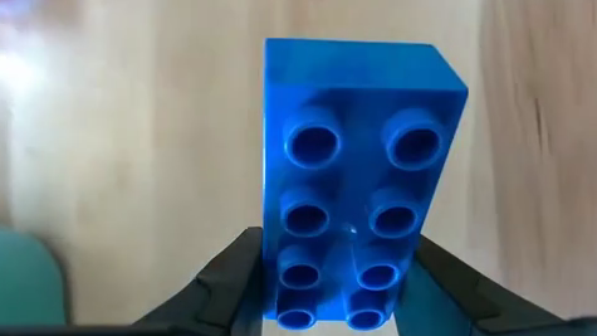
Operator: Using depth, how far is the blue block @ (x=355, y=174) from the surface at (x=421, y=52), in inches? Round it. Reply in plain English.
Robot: ~1 inch
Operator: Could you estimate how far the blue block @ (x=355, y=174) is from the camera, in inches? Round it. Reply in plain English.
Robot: It's about 3 inches away.
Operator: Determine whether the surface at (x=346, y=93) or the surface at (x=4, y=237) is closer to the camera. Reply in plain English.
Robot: The surface at (x=346, y=93), it seems.
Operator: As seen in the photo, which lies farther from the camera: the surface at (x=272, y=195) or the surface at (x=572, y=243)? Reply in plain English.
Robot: That's the surface at (x=572, y=243).
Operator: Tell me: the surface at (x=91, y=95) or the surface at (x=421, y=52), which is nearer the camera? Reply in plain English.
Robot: The surface at (x=421, y=52) sits closer.
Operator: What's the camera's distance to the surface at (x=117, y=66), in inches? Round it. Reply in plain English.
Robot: I'd estimate 8 inches.
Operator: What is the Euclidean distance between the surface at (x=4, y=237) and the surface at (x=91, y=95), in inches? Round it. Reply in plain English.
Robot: 3 inches or so.
